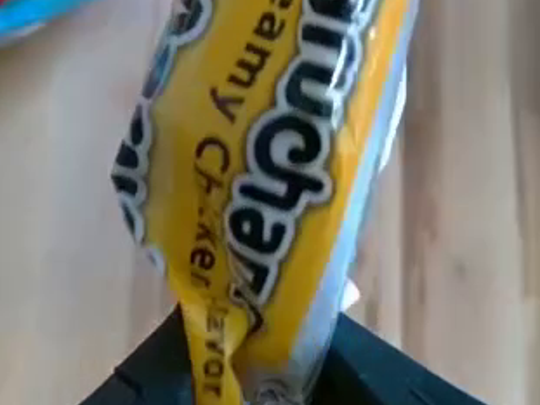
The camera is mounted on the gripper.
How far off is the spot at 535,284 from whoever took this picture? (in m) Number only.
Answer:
0.215
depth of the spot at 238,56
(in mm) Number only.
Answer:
74
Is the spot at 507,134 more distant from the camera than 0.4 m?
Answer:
no
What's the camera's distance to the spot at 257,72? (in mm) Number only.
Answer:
73
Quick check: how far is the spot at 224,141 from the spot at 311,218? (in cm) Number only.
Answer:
1.5
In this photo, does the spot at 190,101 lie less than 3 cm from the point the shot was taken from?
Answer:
no
